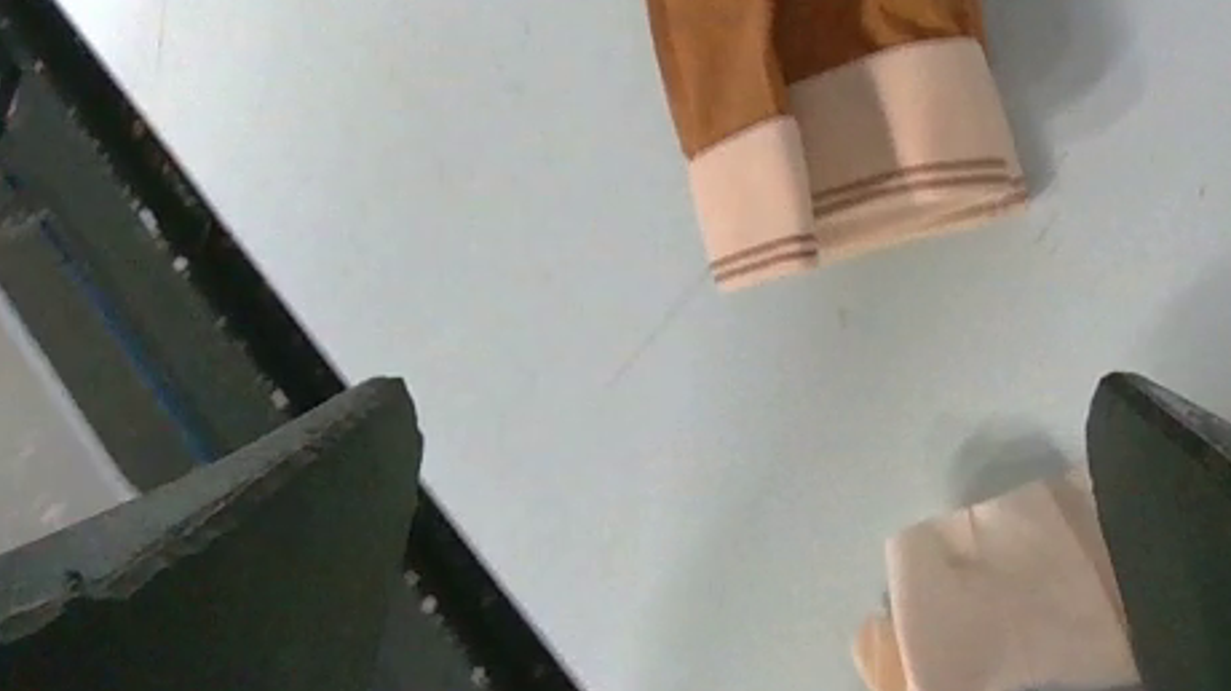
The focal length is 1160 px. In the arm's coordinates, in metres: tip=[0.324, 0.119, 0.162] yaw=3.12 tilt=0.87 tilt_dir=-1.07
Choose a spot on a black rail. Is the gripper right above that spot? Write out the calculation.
Black rail: pixel (148, 234)
Going straight down, the gripper lands at: (1079, 249)
Offset right in the image ≈ -0.396 m
Offset up in the image ≈ -0.025 m
Image right, in the arm's axes = (cos(yaw), sin(yaw)) = (cos(3.12), sin(3.12)) = (-1.000, 0.022)
Image up, in the arm's axes = (-sin(yaw), cos(yaw)) = (-0.022, -1.000)
Move = offset right × image right + offset up × image up = -0.396 × (-1.000, 0.022) + (-0.025) × (-0.022, -1.000) = (0.397, 0.016) m
Goal = tip + move = (0.324, 0.119) + (0.397, 0.016) = (0.721, 0.135) m
Distance to move = √(0.397² + 0.016²) = 0.397 m
Lined up (within 0.02 m)? 0.397 ≥ 0.02, so no
